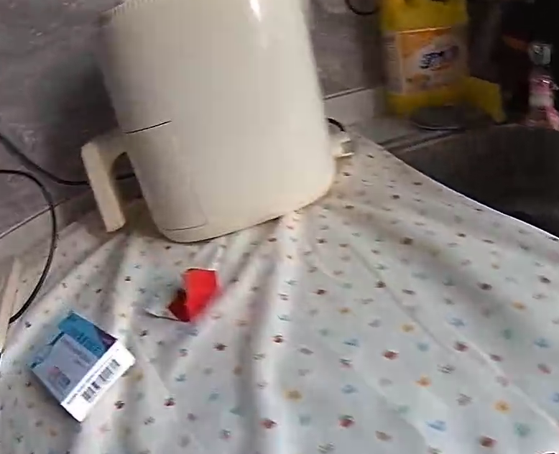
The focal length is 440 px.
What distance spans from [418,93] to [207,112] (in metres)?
0.384

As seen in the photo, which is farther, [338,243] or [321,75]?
[321,75]

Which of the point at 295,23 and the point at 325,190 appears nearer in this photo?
the point at 295,23

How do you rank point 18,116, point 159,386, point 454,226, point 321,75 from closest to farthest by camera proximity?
point 159,386, point 454,226, point 18,116, point 321,75

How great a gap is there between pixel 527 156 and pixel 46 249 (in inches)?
27.17

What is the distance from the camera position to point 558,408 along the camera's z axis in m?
0.194

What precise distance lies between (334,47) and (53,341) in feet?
1.801

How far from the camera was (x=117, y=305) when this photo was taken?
0.387 meters

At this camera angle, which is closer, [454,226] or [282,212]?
[454,226]

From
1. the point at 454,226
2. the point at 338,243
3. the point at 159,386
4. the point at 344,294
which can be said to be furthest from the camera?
the point at 338,243

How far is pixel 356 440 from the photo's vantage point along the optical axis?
0.710 feet

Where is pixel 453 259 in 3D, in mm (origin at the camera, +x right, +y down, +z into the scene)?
(134, 22, 323)

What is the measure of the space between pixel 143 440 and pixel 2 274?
380mm

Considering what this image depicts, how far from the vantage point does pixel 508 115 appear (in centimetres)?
59.1

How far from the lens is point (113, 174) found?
488 mm

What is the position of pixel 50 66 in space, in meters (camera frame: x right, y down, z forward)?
(-0.316, -0.236, 0.524)

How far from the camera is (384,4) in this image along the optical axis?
1.924 ft

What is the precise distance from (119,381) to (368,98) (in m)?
0.553

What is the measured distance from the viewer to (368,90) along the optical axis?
0.678m

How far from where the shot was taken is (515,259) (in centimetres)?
30.6

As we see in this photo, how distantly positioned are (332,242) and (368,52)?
40.6cm

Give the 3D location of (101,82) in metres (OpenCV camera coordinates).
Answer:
(-0.249, -0.211, 0.561)

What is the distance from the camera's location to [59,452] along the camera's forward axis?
261 millimetres
